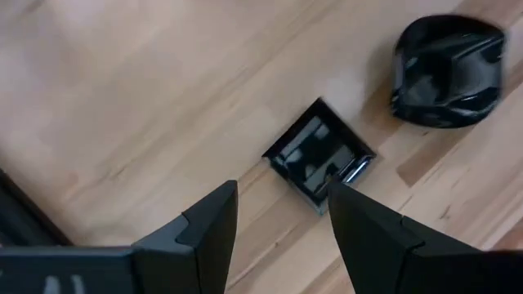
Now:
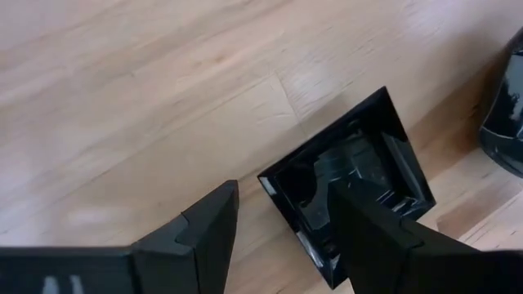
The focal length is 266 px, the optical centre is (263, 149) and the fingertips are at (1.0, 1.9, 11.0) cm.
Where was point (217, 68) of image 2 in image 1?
[232, 109]
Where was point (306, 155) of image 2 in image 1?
[289, 138]
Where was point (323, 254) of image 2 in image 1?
[317, 202]
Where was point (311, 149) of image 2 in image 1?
[292, 134]
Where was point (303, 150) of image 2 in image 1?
[286, 136]
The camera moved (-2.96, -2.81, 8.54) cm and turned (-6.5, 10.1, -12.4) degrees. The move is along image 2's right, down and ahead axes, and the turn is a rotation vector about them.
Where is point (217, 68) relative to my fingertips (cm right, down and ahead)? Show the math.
Match in image 1: (232, 109)
Lens distortion: small
Without the rotation = (232, 109) rotated by (6.5, -10.1, 12.4) degrees = (195, 64)
Parallax in x = 195 - 217 = -22 px
Pixels from centre = 195 - 263 = -68 px
Depth = (focal length × move right - pixels from centre × move ahead) / parallax = (266 × (-2.96) - (-68) × 8.54) / (-22) = (-787.36 - (-580.72)) / (-22) = -206.64 / (-22) = 9.4 cm
Right of the camera = (x - centre x) × depth / focal length = (217 - 263) × 9.4 / 266 = -1.6 cm
Down from the camera = (y - centre y) × depth / focal length = (68 - 149) × 9.4 / 266 = -2.9 cm
From the fingertips = (right, down, depth) - fingertips = (-1.6, -2.9, 9.4) - (1.0, 1.9, 11.0) = (-2.6, -4.8, -1.6) cm
Between the fingers? no
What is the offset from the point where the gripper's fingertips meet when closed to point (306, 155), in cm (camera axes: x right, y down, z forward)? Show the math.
Match in image 1: (289, 138)
Lens distortion: small
Without the rotation = (289, 138) rotated by (6.5, -10.1, 12.4) degrees = (247, 109)
Parallax in x = 247 - 306 = -59 px
Pixels from centre = 247 - 263 = -16 px
Depth = (focal length × move right - pixels from centre × move ahead) / parallax = (266 × (-2.96) - (-16) × 8.54) / (-59) = (-787.36 - (-136.64)) / (-59) = -650.72 / (-59) = 11.0 cm
Right of the camera = (x - centre x) × depth / focal length = (306 - 263) × 11.0 / 266 = 1.8 cm
Down from the camera = (y - centre y) × depth / focal length = (155 - 149) × 11.0 / 266 = 0.2 cm
From the fingertips = (right, down, depth) - fingertips = (1.8, 0.2, 11.0) - (1.0, 1.9, 11.0) = (0.8, -1.7, 0.0) cm
Between the fingers? maybe
